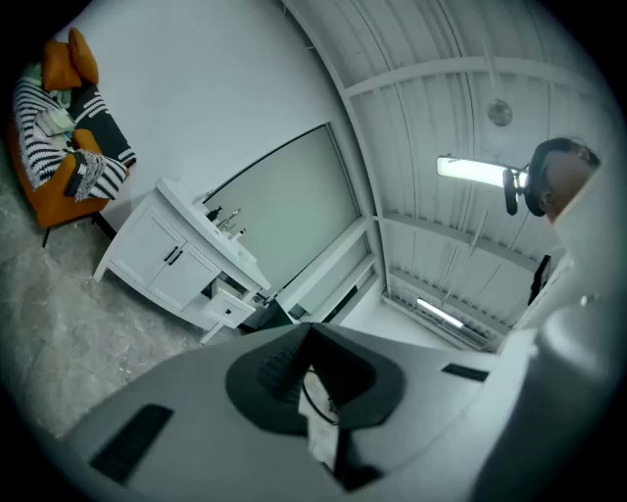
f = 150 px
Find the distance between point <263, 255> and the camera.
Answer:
1.7 meters
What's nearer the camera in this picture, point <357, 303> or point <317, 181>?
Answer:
point <317, 181>
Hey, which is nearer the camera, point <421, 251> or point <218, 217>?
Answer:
point <218, 217>
